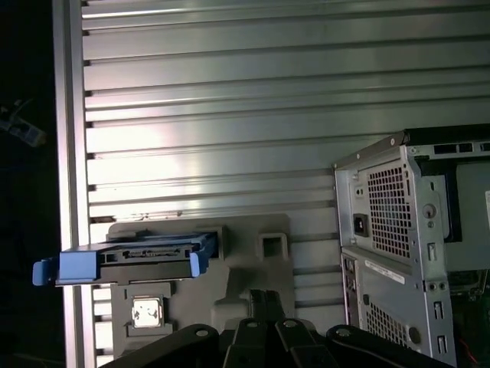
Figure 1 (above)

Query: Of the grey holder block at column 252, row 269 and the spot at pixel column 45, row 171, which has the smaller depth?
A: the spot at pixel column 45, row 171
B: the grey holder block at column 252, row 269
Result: B: the grey holder block at column 252, row 269
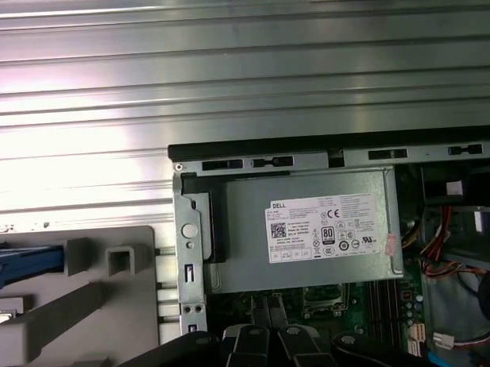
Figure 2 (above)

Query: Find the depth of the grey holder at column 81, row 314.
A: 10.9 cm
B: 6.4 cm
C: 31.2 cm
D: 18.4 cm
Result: C: 31.2 cm
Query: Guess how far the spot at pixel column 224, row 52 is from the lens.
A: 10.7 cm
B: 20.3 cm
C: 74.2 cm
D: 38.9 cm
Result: D: 38.9 cm
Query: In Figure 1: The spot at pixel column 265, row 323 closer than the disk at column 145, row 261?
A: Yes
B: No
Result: A: Yes
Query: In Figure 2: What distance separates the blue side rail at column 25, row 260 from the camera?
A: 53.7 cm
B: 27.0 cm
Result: B: 27.0 cm
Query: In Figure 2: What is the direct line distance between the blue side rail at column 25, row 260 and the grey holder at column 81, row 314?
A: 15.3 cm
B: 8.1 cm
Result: B: 8.1 cm
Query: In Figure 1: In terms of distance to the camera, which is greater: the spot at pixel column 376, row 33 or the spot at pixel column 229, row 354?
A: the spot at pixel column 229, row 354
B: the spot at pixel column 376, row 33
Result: B: the spot at pixel column 376, row 33
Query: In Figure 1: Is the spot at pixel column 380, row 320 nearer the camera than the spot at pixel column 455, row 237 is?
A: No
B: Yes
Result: A: No
